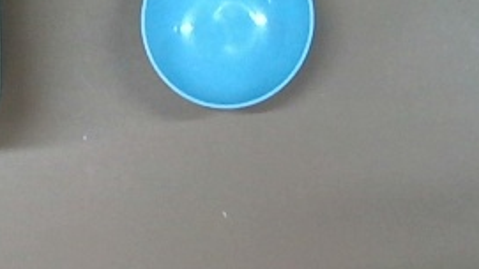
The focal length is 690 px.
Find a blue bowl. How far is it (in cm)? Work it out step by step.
Position in the image: (227, 4)
Edge pixels: (142, 20), (313, 20)
Apparent size = 313 - 142 = 171 px
Physical size ≈ 13.8 cm
Distance = focal length · physical size / apparent size = 690 · 13.8 / 171 = 55.7 cm
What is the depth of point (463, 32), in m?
0.578
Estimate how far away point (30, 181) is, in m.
0.607
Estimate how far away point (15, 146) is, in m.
0.604
